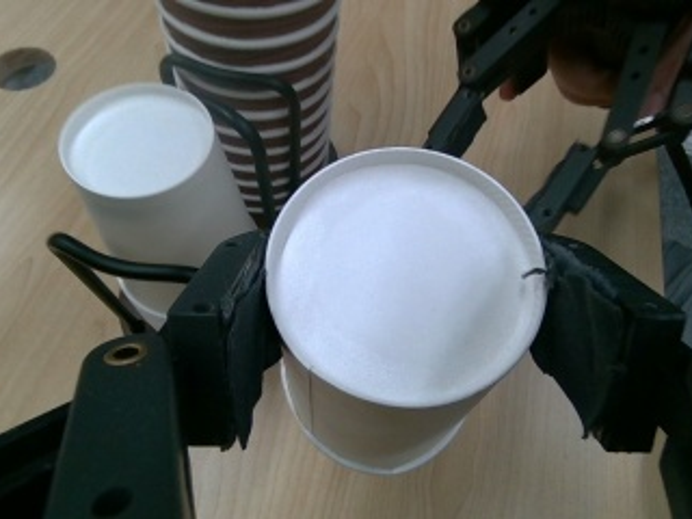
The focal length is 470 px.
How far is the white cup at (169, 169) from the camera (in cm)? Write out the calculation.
True size ~ 5.1 cm
Endpoints: (90, 209), (220, 144)
Size in the image = sqrt((220 - 90)**2 + (209 - 144)**2) = 145 px
Depth = focal length * true size / size in the image = 470 * 5.1 / 145 = 16.5 cm
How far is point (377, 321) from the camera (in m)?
0.082
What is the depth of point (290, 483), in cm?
24.8
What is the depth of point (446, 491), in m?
0.251
